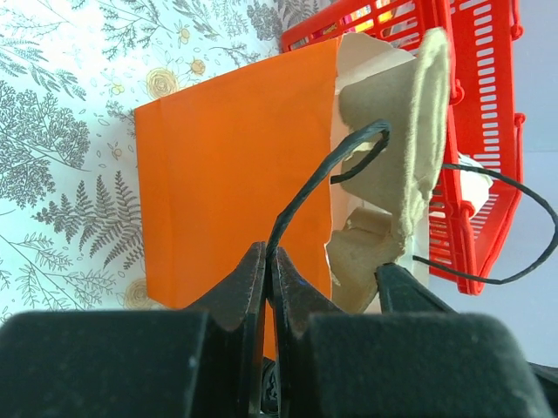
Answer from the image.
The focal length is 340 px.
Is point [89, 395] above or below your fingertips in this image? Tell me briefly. In the image, point [89, 395] is below the fingertips.
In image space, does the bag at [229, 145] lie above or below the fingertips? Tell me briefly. The bag at [229, 145] appears above the fingertips in the 2D image.
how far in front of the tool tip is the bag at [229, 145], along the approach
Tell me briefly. Approximately 4.3 inches.
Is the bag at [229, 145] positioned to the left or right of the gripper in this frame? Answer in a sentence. That's left.
